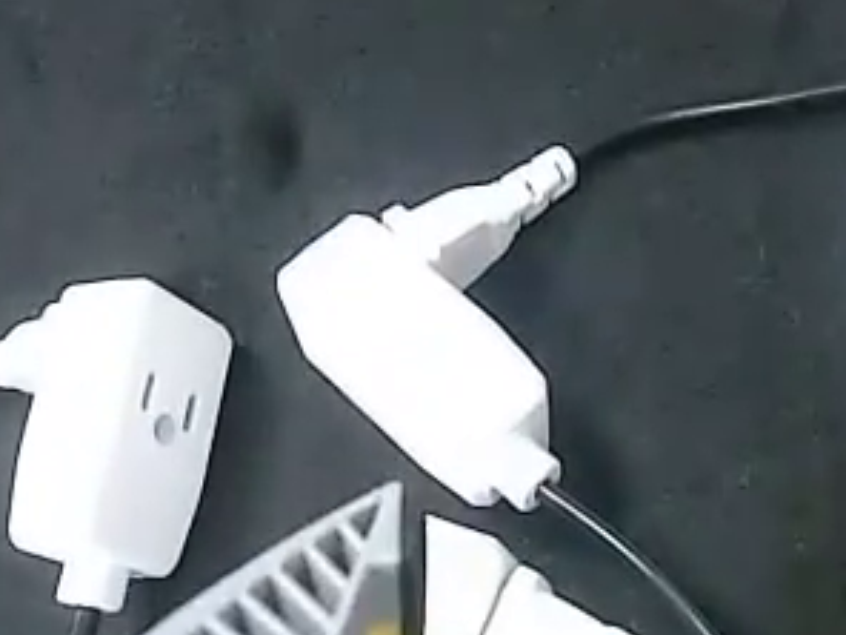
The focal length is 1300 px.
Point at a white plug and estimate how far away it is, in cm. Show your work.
Pixel: (124, 370)
Edges: (61, 297), (174, 566)
Size in the image = sqrt((174 - 61)^2 + (566 - 297)^2) = 292 px
Physical size: about 5.1 cm
Distance = focal length * physical size / size in the image = 1300 * 5.1 / 292 = 22.7 cm
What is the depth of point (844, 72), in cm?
23.8
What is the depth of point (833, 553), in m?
0.206
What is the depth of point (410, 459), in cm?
23.1
